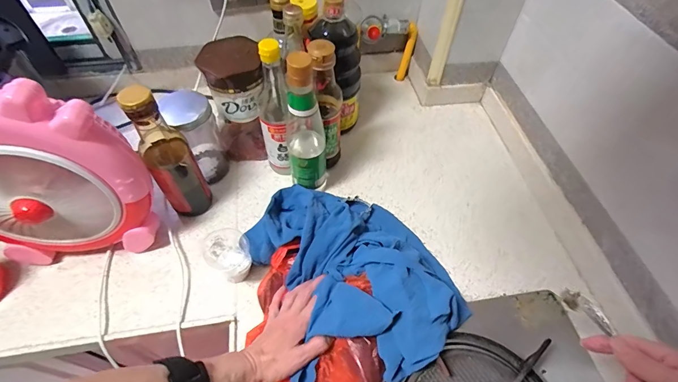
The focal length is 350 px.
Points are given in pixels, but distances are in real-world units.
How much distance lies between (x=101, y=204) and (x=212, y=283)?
0.190 m

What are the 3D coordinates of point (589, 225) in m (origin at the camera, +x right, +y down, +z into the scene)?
(0.396, 0.054, 0.561)

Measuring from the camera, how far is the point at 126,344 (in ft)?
1.620

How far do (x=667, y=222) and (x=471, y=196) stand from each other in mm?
268

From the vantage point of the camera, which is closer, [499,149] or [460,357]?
[460,357]

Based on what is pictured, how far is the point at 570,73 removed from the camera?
0.559 meters

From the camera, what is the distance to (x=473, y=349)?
45.6 cm

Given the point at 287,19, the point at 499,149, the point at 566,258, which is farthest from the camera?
the point at 499,149

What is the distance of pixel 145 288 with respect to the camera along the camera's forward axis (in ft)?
1.780

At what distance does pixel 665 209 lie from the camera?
1.487 feet

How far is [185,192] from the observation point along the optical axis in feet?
1.843

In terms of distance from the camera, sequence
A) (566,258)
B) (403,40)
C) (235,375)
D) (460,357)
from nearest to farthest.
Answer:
(235,375), (460,357), (566,258), (403,40)

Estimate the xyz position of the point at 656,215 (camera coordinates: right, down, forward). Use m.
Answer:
(0.414, 0.032, 0.463)

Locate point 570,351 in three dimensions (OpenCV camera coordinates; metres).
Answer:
(0.319, 0.221, 0.489)

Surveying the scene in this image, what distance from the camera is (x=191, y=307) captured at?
1.736ft

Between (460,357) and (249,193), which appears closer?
(460,357)

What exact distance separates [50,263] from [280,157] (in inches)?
15.69

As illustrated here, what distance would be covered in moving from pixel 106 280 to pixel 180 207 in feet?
0.504

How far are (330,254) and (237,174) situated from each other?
10.25 inches

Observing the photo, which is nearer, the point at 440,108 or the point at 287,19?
the point at 287,19

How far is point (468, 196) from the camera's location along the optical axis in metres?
0.653

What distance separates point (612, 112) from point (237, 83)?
1.795ft

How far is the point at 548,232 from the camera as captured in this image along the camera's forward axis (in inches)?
24.06
